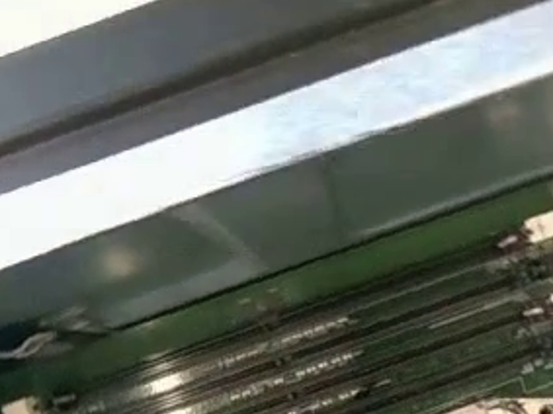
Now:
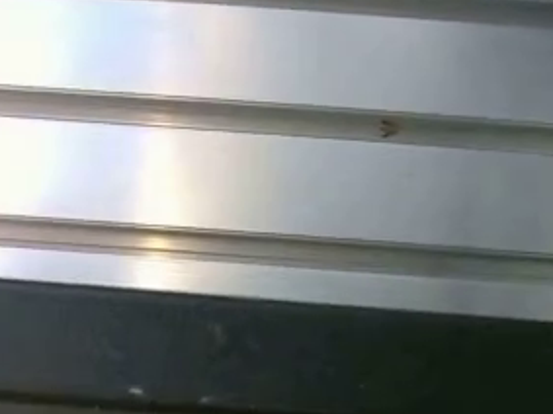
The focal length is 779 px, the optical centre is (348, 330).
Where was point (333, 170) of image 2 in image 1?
hidden
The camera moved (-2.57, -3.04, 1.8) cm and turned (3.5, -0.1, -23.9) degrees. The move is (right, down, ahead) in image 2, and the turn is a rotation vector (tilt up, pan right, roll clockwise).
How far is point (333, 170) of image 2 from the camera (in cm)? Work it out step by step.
Match in image 1: hidden, so can't triangulate
Depth by eye: about 23.6 cm
